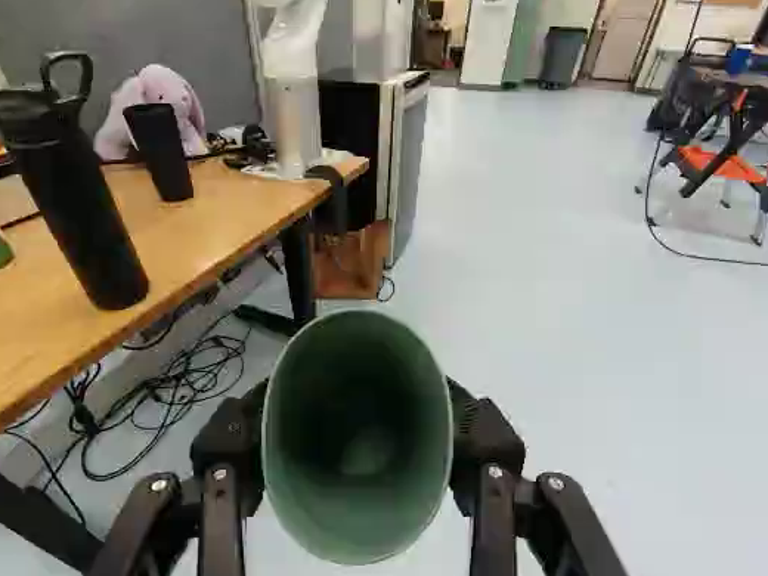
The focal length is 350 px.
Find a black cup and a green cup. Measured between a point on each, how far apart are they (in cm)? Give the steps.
Black cup: pixel (158, 151), depth: about 67.1 cm
Green cup: pixel (361, 533), depth: about 12.8 cm
Offset across the image: about 55.0 cm
Depth offset = 67.1 - 12.8 = 54.3 cm
Straight-line distance = sqrt(offset across the image^2 + depth offset^2) = sqrt(55.0^2 + 54.3^2) = 77.3 cm
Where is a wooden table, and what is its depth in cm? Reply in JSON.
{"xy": [192, 245], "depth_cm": 60.2}
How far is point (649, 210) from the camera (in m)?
2.413
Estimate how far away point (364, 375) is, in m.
0.182
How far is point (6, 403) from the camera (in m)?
0.360
